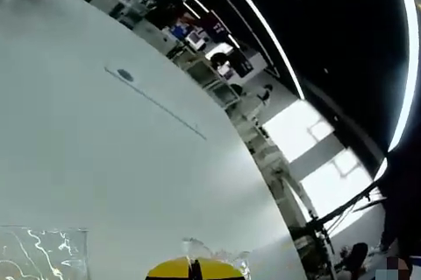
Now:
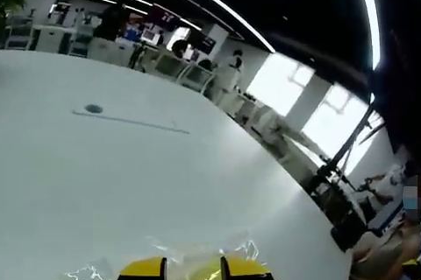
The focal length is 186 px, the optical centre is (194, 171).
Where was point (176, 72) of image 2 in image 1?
[206, 81]
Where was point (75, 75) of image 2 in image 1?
[118, 40]
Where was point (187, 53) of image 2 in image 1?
[222, 69]
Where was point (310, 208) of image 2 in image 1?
[291, 255]
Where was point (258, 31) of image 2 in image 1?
[295, 74]
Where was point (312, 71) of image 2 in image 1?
[331, 129]
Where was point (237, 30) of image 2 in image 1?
[276, 65]
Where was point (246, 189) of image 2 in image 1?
[243, 215]
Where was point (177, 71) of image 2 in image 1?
[207, 81]
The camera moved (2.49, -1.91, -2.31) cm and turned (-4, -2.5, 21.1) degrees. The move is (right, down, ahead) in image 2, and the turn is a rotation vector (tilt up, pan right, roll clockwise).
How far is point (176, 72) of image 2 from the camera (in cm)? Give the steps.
In image 1: (206, 81)
Lens distortion: too large to triangulate
Estimated depth ≈ 223.9 cm
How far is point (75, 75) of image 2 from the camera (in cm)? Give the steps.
In image 1: (118, 40)
Lens distortion: too large to triangulate
Estimated depth ≈ 43.2 cm
